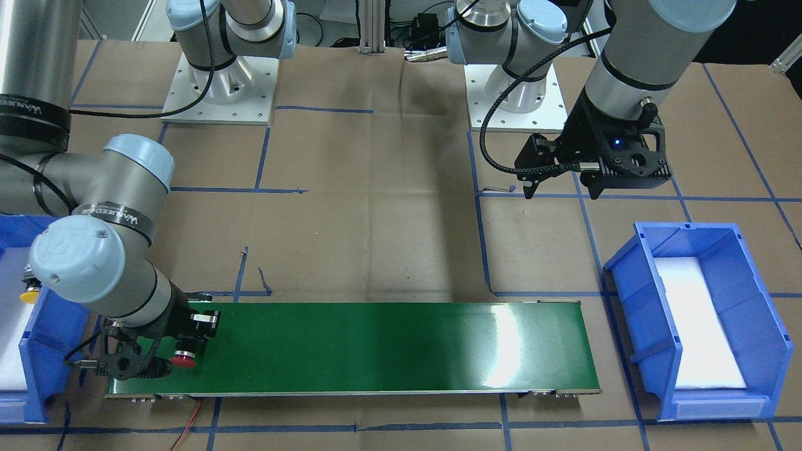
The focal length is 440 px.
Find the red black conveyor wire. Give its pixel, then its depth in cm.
(199, 401), 73.3 cm
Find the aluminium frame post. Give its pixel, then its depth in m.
(373, 12), 1.089 m
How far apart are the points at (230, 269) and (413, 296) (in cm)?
36.7
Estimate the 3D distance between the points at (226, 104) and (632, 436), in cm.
109.7
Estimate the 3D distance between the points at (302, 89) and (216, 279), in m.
0.538
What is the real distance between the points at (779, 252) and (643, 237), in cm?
41.8
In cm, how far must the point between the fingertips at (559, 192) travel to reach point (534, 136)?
12.0
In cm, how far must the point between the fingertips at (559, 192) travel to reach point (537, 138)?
12.0
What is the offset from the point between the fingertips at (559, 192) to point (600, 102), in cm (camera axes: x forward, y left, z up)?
-16.5, 1.9, 7.6
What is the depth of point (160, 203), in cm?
50.6
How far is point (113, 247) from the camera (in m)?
0.425
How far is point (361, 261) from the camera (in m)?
0.890
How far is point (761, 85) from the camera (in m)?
1.219
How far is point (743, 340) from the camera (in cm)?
78.5
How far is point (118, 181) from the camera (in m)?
0.469
